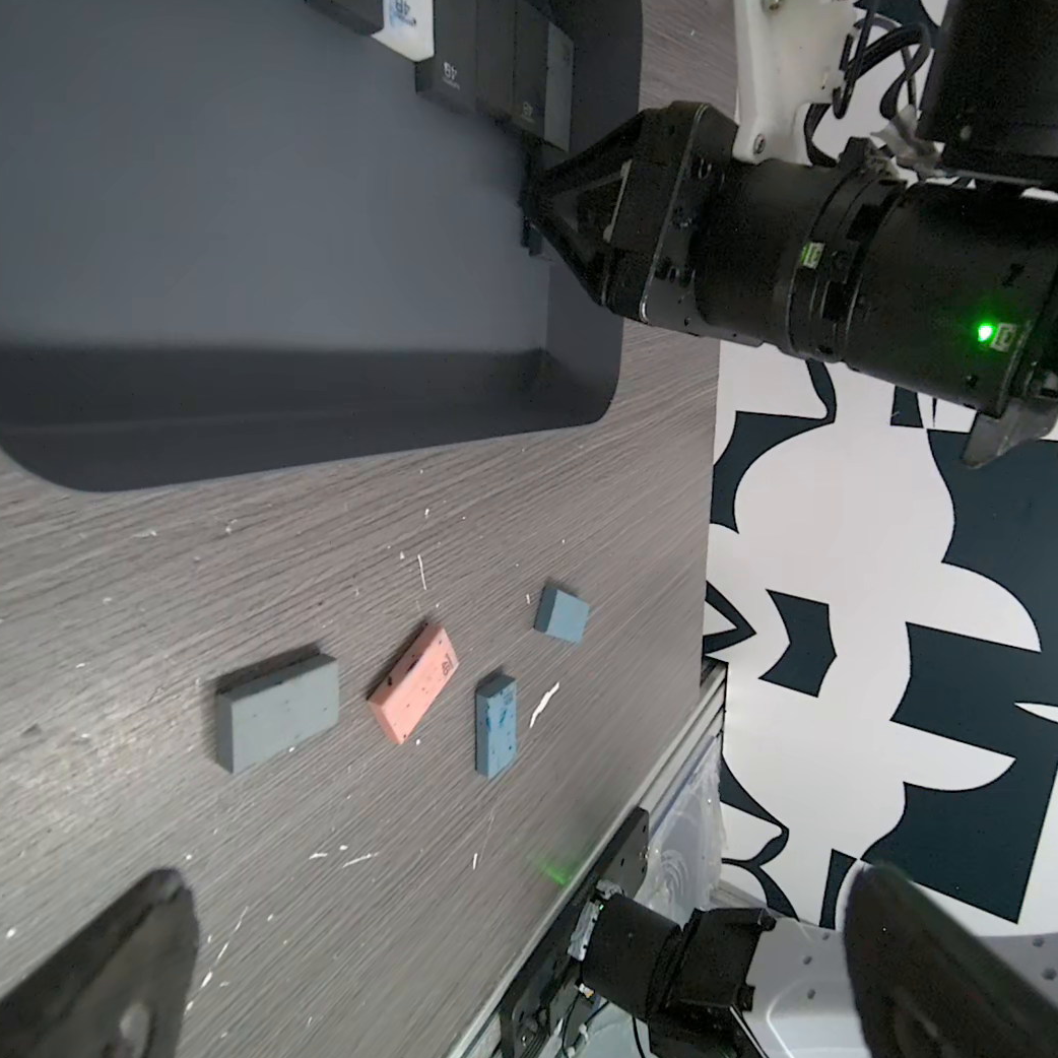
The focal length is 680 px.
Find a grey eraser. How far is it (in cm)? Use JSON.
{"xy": [282, 708], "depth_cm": 23.8}
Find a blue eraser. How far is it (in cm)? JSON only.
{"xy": [500, 690], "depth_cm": 35.9}
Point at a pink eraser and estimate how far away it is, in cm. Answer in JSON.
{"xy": [404, 695], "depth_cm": 29.3}
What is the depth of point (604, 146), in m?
0.258
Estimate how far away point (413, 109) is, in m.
0.253
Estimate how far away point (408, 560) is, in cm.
29.6
